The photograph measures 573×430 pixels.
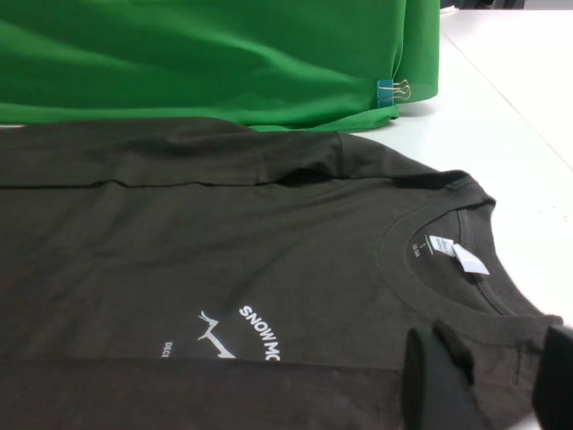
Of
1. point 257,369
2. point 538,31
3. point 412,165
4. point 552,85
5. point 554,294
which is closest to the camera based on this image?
point 257,369

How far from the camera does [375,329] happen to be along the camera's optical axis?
0.366m

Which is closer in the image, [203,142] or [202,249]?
[202,249]

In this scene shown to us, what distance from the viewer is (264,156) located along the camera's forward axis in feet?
1.873

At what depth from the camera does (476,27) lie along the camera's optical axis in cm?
121.3

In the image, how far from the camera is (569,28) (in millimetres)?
1225

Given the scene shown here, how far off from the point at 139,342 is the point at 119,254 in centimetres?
10.3

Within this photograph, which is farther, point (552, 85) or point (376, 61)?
point (552, 85)

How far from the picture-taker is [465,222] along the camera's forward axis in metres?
0.489

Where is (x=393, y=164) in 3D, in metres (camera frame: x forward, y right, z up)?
(0.554, 0.110, 0.052)

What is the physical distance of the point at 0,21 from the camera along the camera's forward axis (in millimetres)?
625

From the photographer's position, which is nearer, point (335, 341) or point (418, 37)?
point (335, 341)

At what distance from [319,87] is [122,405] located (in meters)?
0.483

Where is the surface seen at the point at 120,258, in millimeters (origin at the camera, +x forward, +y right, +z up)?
(428, -131, -34)

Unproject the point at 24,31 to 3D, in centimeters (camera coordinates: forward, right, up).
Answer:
(63.0, -30.0, 20.9)

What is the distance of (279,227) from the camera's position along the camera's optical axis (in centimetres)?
46.7

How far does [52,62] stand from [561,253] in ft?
1.910

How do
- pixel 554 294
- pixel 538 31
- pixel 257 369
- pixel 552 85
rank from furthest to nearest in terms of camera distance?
pixel 538 31 > pixel 552 85 > pixel 554 294 > pixel 257 369

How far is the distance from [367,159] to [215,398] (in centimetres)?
31.9

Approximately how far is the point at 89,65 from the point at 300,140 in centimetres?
27.3

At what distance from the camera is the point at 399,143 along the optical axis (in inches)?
26.36

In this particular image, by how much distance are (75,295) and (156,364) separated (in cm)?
9.5

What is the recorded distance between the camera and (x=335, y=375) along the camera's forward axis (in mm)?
328
